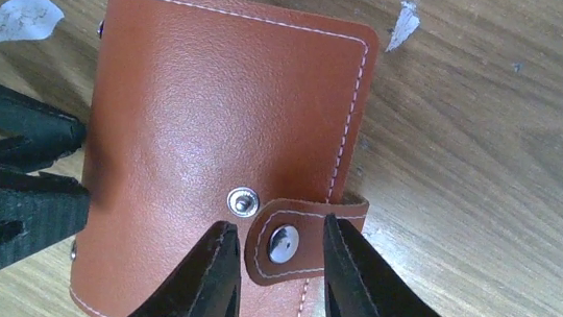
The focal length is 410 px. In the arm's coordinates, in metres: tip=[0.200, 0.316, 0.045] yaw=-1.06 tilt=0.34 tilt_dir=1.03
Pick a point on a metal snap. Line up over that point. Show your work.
Metal snap: at (284, 242)
Where the gripper would land: (286, 229)
Offset right in the picture ≈ -0.001 m
Offset up in the picture ≈ -0.004 m
Picture right, in the arm's axes = (cos(yaw), sin(yaw)) = (cos(-1.06), sin(-1.06)) = (0.489, -0.872)
Picture up, in the arm's axes = (-sin(yaw), cos(yaw)) = (0.872, 0.489)
Move = offset right × picture right + offset up × picture up = -0.001 × (0.489, -0.872) + (-0.004) × (0.872, 0.489) = (-0.004, -0.001) m
Goal = tip + move = (0.200, 0.316) + (-0.004, -0.001) = (0.196, 0.315) m
Distance to move = √((-0.004)² + (-0.001)²) = 0.004 m
Lined up already (within 0.02 m)? 0.004 < 0.02, so yes
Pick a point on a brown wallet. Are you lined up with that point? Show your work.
Brown wallet: at (226, 111)
Where the gripper would land: (286, 229)
Offset right in the picture ≈ -0.017 m
Offset up in the picture ≈ 0.029 m
Picture right, in the arm's axes = (cos(yaw), sin(yaw)) = (cos(-1.06), sin(-1.06)) = (0.489, -0.872)
Picture up, in the arm's axes = (-sin(yaw), cos(yaw)) = (0.872, 0.489)
Move = offset right × picture right + offset up × picture up = -0.017 × (0.489, -0.872) + 0.029 × (0.872, 0.489) = (0.017, 0.029) m
Goal = tip + move = (0.200, 0.316) + (0.017, 0.029) = (0.217, 0.345) m
Distance to move = √(0.017² + 0.029²) = 0.034 m
Lined up (within 0.02 m)? 0.034 ≥ 0.02, so no
